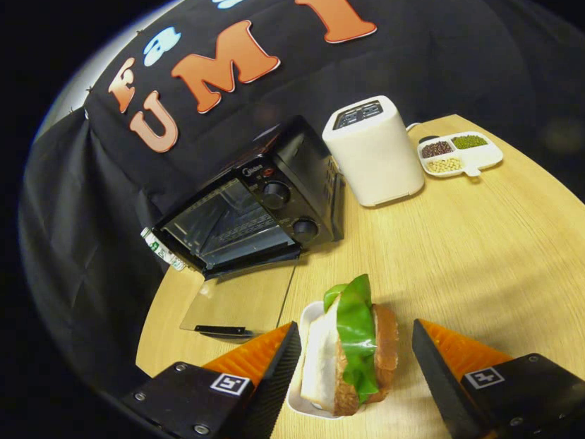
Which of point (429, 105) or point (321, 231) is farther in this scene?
point (429, 105)

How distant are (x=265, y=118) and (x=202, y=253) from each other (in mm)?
479

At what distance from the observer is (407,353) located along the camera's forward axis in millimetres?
169

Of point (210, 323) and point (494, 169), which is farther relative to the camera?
point (210, 323)

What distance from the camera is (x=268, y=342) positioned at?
0.115 metres

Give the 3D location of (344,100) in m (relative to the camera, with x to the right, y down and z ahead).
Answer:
(0.121, -0.387, 0.562)

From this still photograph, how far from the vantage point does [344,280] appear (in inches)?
11.40

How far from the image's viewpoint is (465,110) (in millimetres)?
465

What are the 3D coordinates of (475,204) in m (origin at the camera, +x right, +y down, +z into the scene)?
(0.244, -0.028, 0.242)

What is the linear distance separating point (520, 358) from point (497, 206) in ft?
0.869

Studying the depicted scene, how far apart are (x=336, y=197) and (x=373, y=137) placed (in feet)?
0.503

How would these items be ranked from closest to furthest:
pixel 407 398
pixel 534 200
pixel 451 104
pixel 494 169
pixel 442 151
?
pixel 407 398 < pixel 534 200 < pixel 494 169 < pixel 442 151 < pixel 451 104

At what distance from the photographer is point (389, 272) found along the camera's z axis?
25.7cm

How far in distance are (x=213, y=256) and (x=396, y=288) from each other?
37.5cm

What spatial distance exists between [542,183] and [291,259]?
0.413 m

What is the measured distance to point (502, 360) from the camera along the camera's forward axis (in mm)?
50

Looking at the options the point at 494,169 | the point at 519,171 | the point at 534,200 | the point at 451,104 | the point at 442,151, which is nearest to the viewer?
the point at 534,200

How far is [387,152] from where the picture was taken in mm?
289

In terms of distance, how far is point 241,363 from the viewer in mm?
93

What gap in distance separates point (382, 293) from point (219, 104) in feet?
2.472

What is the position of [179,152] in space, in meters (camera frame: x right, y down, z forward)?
(-0.467, -0.303, 0.811)

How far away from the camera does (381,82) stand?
495 mm

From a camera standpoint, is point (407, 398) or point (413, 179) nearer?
point (407, 398)
